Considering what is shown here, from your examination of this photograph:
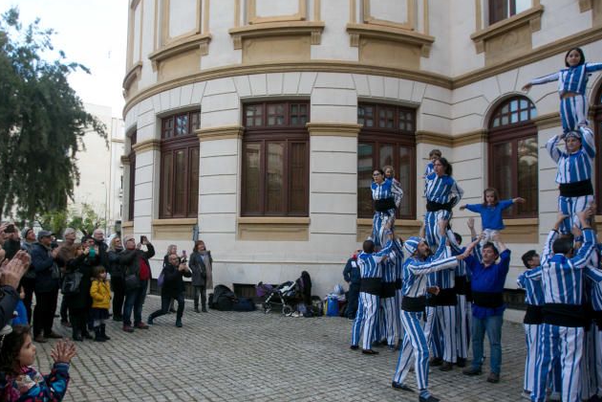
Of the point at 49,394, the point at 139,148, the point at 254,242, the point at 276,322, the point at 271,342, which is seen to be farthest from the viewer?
the point at 139,148

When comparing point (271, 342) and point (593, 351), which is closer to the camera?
point (593, 351)

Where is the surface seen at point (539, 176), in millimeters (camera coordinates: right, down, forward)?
(5457, -539, 11823)

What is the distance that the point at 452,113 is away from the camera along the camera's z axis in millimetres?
14644

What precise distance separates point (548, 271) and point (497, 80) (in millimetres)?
8933

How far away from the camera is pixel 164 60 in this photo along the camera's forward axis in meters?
15.8

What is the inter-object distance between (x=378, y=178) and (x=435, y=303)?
264cm

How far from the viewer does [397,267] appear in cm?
907

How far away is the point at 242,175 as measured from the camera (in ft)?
46.4

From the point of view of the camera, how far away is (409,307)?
19.5 feet

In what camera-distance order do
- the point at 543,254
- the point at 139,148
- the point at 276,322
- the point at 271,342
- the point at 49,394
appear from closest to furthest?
the point at 49,394 → the point at 543,254 → the point at 271,342 → the point at 276,322 → the point at 139,148

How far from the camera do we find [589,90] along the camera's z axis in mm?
10974

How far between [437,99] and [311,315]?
7.04 m

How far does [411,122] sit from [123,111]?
1063 centimetres

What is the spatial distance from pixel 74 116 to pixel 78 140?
3.91 feet

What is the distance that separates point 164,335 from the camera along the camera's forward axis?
9.34 m

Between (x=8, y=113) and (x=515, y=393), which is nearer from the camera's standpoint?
(x=515, y=393)

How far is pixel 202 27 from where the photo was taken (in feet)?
48.5

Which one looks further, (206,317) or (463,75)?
(463,75)

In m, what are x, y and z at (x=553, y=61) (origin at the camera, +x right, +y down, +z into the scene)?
(5.77, -3.16, 11.98)

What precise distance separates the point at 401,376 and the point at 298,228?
7.71 meters

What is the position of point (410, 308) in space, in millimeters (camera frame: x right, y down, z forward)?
(1285, 1271, 5918)

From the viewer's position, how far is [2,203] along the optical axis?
1870 centimetres
